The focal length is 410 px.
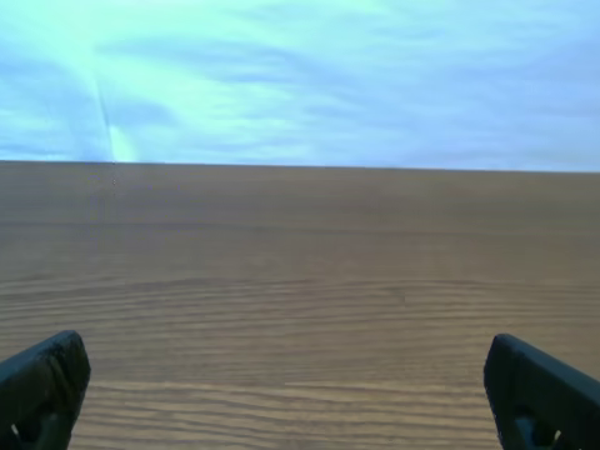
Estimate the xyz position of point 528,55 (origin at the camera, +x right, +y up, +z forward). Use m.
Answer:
(0.309, 0.230, 0.567)

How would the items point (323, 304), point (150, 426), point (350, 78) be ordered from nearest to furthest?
point (150, 426)
point (323, 304)
point (350, 78)

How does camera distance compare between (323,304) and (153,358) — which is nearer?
(153,358)

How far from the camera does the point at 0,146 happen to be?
602 mm

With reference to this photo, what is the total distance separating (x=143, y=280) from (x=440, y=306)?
30.0 centimetres

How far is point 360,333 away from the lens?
0.37 meters

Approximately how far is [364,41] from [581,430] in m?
0.55

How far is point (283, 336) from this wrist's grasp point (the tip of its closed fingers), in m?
0.27

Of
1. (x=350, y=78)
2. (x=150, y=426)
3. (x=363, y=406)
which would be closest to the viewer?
(x=150, y=426)

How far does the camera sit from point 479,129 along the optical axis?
0.63 meters

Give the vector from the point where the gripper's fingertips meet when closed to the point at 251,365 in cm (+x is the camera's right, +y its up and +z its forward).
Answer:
(-3.6, -8.5, 23.7)

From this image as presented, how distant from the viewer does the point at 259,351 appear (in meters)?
0.35

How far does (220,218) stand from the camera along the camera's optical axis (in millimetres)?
513

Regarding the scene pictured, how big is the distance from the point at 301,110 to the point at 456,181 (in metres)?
0.26

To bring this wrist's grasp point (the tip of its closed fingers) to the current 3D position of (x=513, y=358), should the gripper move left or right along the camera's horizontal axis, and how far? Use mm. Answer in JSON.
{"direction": "right", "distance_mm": 50}

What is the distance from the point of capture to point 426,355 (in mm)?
358

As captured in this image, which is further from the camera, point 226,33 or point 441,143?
point 441,143

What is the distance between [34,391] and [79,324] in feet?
1.06

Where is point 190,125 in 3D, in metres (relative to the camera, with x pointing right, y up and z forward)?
(-0.161, 0.146, 0.597)

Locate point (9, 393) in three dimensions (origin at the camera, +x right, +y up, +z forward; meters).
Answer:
(-0.052, -0.030, 0.070)

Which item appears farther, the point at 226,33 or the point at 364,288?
the point at 226,33

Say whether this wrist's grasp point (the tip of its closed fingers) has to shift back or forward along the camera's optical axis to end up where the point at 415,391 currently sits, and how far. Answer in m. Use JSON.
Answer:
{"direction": "forward", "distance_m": 0.228}

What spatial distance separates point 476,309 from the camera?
1.344 ft

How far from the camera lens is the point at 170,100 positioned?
1.886 ft

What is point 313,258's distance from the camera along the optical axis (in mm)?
460

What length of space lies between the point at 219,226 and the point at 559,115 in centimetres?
52.6

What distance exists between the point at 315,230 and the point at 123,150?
0.33m
